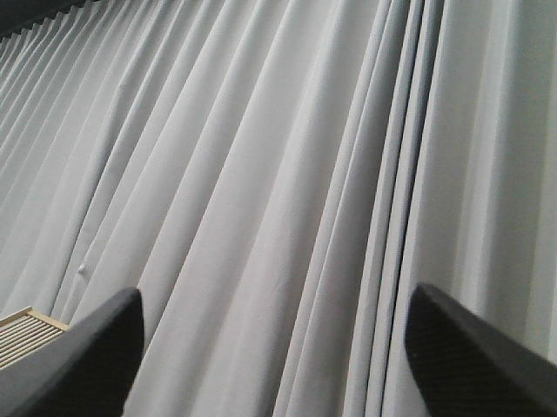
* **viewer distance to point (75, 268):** 1.27 meters
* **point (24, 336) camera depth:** 1.06 meters
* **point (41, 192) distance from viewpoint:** 1.62 meters
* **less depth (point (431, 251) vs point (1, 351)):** point (431, 251)
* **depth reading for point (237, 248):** 0.93 meters
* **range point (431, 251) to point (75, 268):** 1.05 meters
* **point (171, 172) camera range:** 1.17 meters
